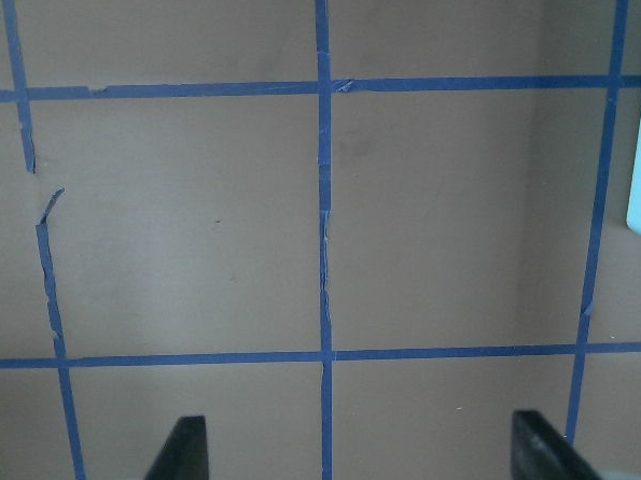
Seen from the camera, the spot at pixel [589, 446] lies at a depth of 49.4 cm.
